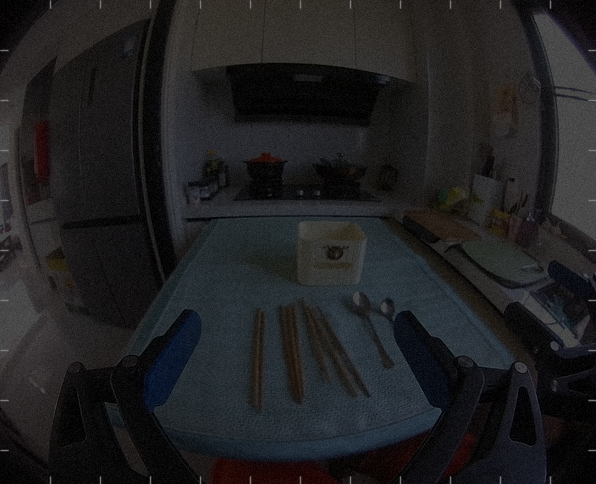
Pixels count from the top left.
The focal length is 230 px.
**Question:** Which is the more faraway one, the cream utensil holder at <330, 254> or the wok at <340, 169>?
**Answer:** the wok

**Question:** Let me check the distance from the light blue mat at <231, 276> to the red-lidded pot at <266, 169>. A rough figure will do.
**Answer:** 76 cm

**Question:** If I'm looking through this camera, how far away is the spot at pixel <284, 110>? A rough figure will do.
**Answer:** 125 cm

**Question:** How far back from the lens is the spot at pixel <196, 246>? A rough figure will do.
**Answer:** 76 cm

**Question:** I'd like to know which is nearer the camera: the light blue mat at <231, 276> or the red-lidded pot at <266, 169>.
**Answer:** the light blue mat

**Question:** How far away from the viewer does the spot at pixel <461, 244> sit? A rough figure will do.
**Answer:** 62 cm

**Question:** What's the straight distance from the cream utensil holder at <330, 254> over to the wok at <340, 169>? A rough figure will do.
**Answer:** 75 cm

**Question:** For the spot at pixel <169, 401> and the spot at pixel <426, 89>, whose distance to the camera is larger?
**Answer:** the spot at pixel <426, 89>

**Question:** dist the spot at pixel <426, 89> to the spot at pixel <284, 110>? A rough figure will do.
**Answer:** 86 cm

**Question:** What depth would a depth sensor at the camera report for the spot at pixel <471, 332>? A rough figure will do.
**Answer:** 38 cm

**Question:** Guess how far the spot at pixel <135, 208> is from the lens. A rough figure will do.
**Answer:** 90 cm

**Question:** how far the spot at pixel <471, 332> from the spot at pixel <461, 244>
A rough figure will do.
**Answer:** 35 cm

